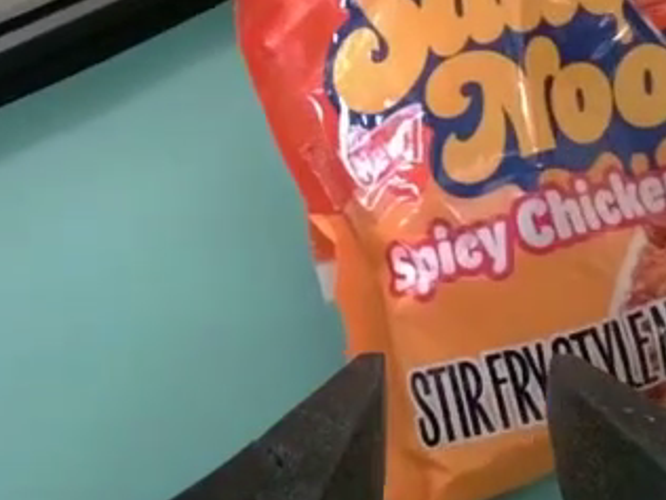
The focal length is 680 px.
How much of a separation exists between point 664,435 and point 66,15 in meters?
0.198

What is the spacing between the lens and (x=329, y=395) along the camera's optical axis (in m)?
0.089

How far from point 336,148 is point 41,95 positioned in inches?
4.59

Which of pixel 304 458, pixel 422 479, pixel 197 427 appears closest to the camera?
pixel 304 458

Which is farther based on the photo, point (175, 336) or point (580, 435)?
point (175, 336)

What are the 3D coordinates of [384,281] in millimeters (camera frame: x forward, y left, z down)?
(123, -10, 6)

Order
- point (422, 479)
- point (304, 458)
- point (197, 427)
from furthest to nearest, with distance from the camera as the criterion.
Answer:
point (197, 427) → point (422, 479) → point (304, 458)

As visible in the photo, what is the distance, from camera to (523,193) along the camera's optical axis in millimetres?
118

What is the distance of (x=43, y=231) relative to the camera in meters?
0.178

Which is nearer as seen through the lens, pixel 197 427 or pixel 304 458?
pixel 304 458

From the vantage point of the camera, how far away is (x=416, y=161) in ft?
0.407

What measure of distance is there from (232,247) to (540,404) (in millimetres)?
85

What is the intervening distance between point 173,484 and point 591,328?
8.5 cm

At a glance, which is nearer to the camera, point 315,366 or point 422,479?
point 422,479

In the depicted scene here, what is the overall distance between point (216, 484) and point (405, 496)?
0.198 ft

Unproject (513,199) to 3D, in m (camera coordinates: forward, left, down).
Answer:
(0.119, -0.032, -0.009)

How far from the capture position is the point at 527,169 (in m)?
0.119

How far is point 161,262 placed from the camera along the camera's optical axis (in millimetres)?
169

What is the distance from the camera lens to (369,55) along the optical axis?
5.08 inches

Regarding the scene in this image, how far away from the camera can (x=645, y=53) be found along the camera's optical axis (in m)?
0.125

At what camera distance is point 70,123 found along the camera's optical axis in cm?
20.0

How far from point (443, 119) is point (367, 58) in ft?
0.063

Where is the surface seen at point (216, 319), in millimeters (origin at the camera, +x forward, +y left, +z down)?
(158, 26, 16)
